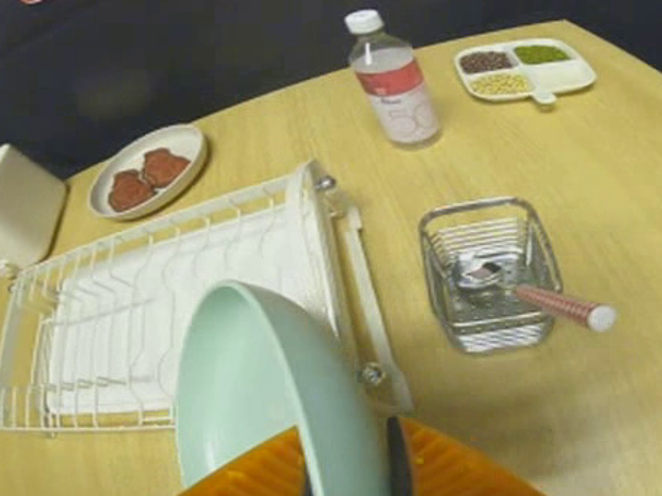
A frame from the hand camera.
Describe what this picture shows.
A gripper holds a pale green bowl near a white dish rack on a wooden table, with a bottle, a metal basket with a utensil in it, a plate of brown food and a divided dish of beans or grains around it.

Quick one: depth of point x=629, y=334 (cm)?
Point x=629, y=334 lies at roughly 30.4 cm from the camera.

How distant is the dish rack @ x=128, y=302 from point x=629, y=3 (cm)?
Point x=629, y=3 and the dish rack @ x=128, y=302 sit about 92.1 cm from each other.

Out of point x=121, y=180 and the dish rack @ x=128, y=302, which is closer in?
In this photo, of point x=121, y=180 and the dish rack @ x=128, y=302, the one closer to the camera is the dish rack @ x=128, y=302.

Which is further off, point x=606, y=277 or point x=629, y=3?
Comparing point x=606, y=277 with point x=629, y=3, the object at greater depth is point x=629, y=3.

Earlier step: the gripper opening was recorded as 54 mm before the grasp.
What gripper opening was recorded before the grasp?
The recorded gripper opening was 54 mm.

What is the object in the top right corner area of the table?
It is a white divided dish holding small beans or grains in separate sections.

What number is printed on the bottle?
The bottle has a large 50 printed on it.

